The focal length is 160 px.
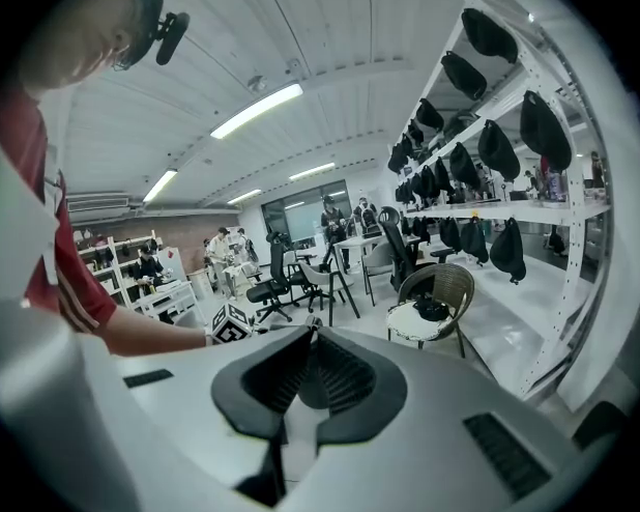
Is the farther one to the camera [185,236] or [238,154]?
[185,236]

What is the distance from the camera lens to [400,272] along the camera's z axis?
134.3cm

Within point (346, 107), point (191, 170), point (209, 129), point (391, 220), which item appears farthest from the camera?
point (191, 170)

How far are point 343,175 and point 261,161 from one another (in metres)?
2.36

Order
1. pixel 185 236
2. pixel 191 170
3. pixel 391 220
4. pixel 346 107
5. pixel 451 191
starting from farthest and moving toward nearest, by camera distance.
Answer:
pixel 185 236
pixel 191 170
pixel 346 107
pixel 391 220
pixel 451 191

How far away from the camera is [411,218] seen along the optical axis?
1.78 metres

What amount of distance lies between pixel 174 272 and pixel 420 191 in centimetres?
479.8

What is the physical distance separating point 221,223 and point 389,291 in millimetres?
5322

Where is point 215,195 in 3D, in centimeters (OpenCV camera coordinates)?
(-307.3, -178.2, 390.6)

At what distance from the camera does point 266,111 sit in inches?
65.51

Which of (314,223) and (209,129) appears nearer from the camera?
(209,129)

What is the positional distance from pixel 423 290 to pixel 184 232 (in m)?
5.29

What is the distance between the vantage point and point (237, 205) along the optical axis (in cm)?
447.4

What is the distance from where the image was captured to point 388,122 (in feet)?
8.04

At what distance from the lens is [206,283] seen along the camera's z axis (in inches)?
149.62

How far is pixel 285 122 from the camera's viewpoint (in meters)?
2.04

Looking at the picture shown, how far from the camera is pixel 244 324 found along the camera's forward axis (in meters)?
0.31

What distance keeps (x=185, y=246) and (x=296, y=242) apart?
3.24 m

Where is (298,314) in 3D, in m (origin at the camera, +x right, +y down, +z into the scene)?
(-0.296, 0.824, 2.111)

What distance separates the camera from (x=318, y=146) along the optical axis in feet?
10.26

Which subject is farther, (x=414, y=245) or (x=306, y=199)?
(x=306, y=199)

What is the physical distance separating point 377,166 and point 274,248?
162.70 inches

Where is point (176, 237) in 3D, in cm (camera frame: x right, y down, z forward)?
(-383.9, -46.2, 326.5)
